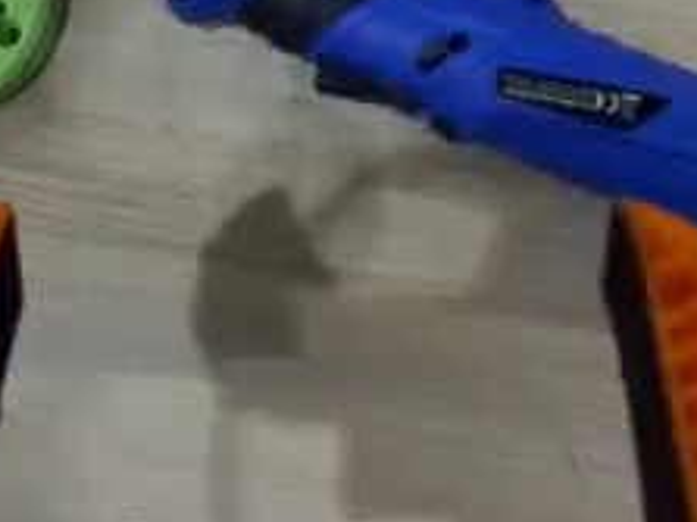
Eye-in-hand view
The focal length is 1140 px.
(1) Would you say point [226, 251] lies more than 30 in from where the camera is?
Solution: No.
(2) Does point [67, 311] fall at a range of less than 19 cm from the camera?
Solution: No.
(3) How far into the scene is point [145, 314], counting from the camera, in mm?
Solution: 394 mm.
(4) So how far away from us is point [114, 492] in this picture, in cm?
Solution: 40 cm.
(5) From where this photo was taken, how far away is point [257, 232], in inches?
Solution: 15 in.
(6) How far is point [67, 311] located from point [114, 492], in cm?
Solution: 6 cm.
